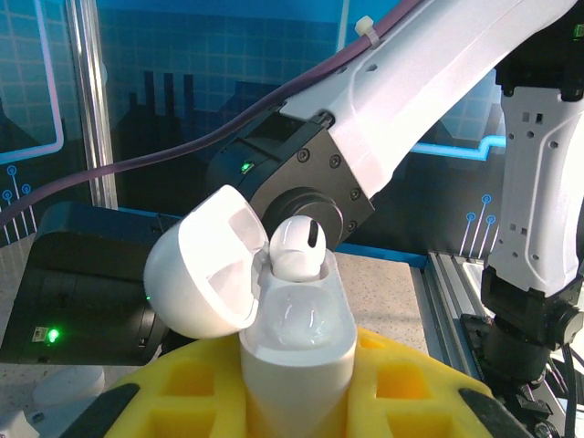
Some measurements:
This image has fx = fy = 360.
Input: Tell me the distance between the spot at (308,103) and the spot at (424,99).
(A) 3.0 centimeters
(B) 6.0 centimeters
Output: B
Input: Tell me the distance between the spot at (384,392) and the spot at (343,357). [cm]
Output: 1.8 centimeters
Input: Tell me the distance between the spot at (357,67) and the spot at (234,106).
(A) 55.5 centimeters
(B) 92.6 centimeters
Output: A
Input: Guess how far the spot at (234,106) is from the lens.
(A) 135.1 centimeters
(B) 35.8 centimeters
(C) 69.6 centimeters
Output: C
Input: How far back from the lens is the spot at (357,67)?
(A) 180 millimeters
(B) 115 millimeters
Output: A
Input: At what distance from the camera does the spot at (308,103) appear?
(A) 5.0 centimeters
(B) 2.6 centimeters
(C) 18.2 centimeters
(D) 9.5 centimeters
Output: C
